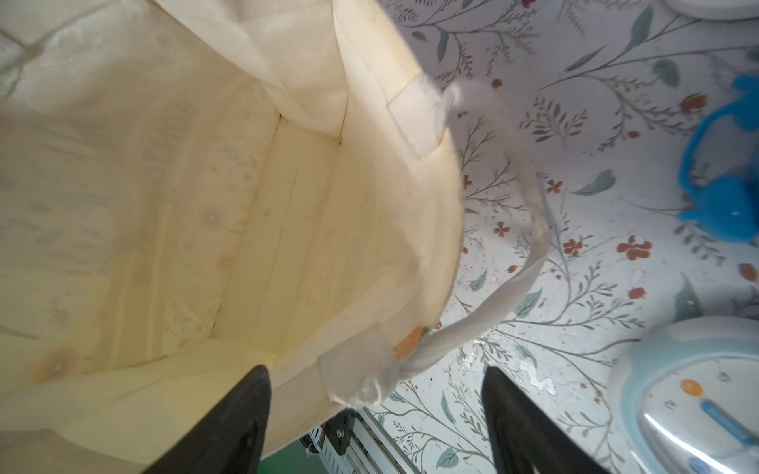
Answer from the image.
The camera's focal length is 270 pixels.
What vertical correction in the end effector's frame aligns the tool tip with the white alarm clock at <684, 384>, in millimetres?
down by 67
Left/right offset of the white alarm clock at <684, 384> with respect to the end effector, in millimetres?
right by 194
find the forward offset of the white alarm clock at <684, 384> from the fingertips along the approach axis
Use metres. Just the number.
0.049
